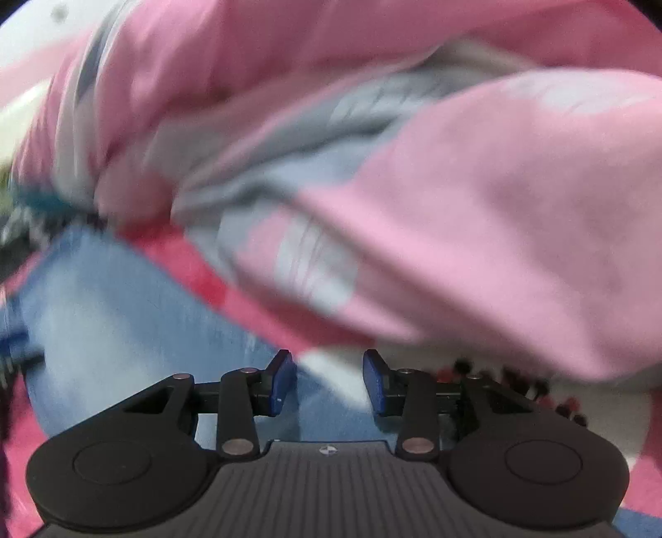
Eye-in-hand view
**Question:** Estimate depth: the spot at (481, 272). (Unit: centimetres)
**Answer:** Close to 9.0 cm.

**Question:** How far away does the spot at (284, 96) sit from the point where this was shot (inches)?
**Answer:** 5.8 in.

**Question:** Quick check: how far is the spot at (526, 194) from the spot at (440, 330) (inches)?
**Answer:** Somewhere around 2.2 in.

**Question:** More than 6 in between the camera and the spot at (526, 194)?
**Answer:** nope

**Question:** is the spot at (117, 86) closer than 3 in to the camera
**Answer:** nope

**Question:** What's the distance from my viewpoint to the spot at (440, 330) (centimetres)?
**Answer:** Approximately 10.6 cm.

